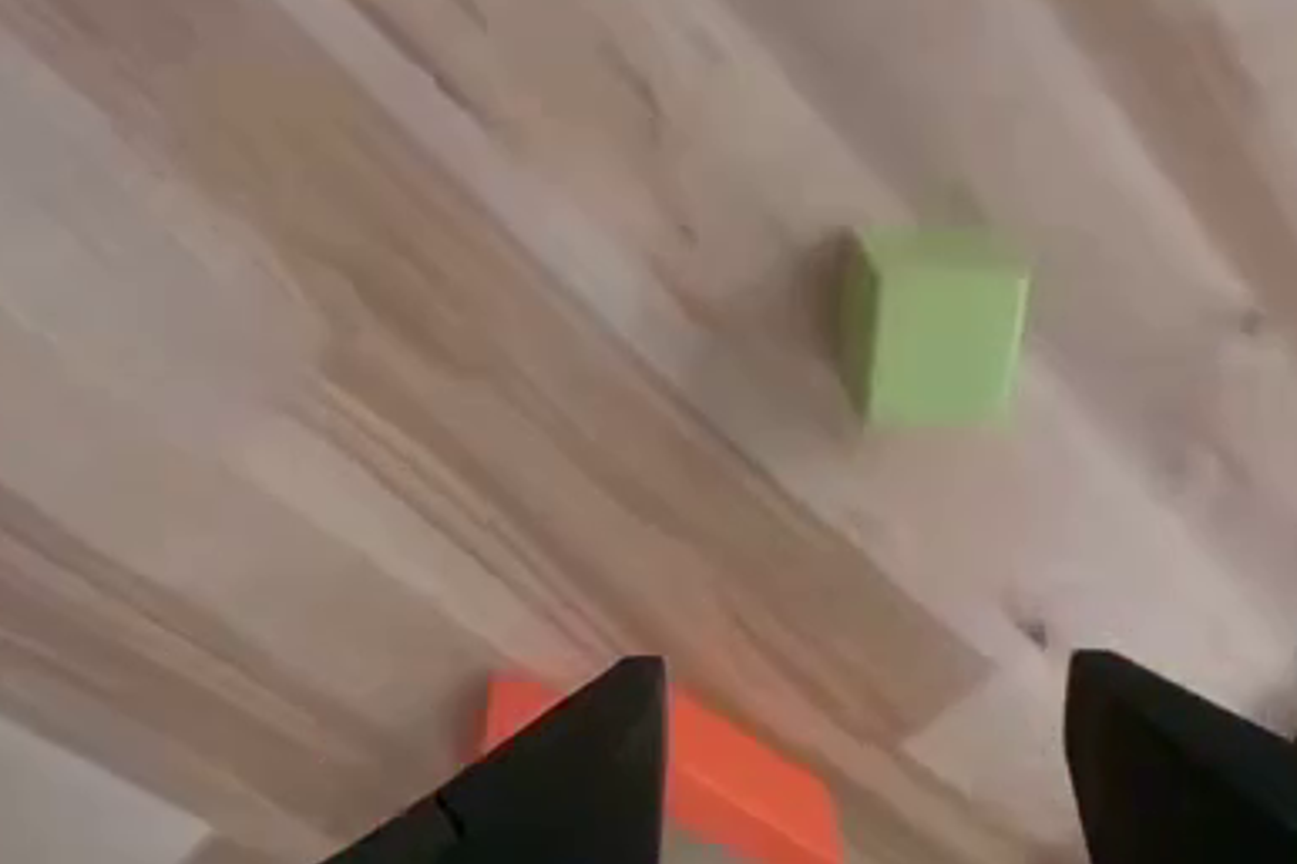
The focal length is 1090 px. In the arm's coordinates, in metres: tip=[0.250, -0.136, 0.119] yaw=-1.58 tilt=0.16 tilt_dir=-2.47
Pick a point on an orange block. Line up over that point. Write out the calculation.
Orange block: at (707, 784)
Going straight down, the gripper lands at: (767, 304)
Gap right in the picture ≈ -0.015 m
Gap up in the picture ≈ -0.104 m
Picture right, in the arm's axes = (cos(yaw), sin(yaw)) = (cos(-1.58), sin(-1.58)) = (-0.009, -1.000)
Picture up, in the arm's axes = (-sin(yaw), cos(yaw)) = (1.000, -0.009)
Move = gap right × picture right + gap up × picture up = -0.015 × (-0.009, -1.000) + (-0.104) × (1.000, -0.009) = (-0.104, 0.016) m
Goal = tip + move = (0.250, -0.136) + (-0.104, 0.016) = (0.146, -0.120) m
Length of the move = √((-0.104)² + 0.016²) = 0.105 m
Lined up to begin with (within 0.02 m)? 0.105 ≥ 0.02, so no
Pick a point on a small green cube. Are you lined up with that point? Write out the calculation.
Small green cube: at (939, 324)
Going straight down, the gripper lands at: (767, 304)
Gap right in the picture ≈ 0.029 m
Gap up in the picture ≈ 0.005 m
Picture right, in the arm's axes = (cos(yaw), sin(yaw)) = (cos(-1.58), sin(-1.58)) = (-0.009, -1.000)
Picture up, in the arm's axes = (-sin(yaw), cos(yaw)) = (1.000, -0.009)
Move = gap right × picture right + gap up × picture up = 0.029 × (-0.009, -1.000) + 0.005 × (1.000, -0.009) = (0.005, -0.029) m
Goal = tip + move = (0.250, -0.136) + (0.005, -0.029) = (0.255, -0.165) m
Length of the move = √(0.005² + (-0.029)²) = 0.029 m
Lined up (within 0.02 m)? 0.029 ≥ 0.02, so no
